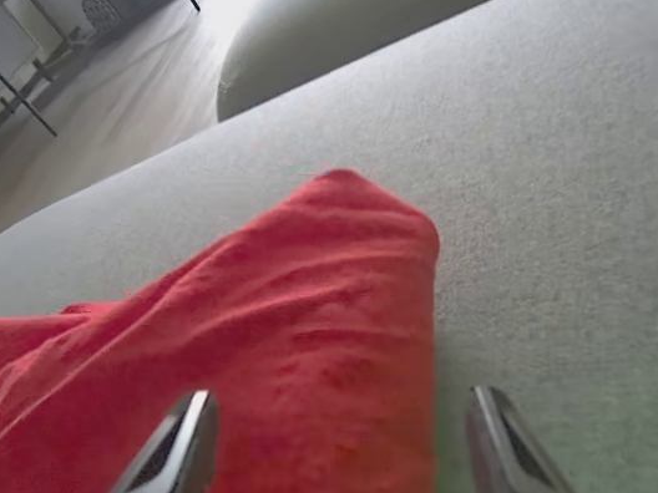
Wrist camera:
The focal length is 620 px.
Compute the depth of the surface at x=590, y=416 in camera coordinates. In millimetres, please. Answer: 137mm.
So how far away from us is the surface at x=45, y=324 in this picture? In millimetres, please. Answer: 233mm.
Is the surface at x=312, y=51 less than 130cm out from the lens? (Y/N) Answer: Y.
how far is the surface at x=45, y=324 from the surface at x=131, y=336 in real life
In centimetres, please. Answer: 10.6cm.
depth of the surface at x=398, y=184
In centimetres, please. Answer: 23.9cm.
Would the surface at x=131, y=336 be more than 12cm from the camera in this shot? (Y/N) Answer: Y.
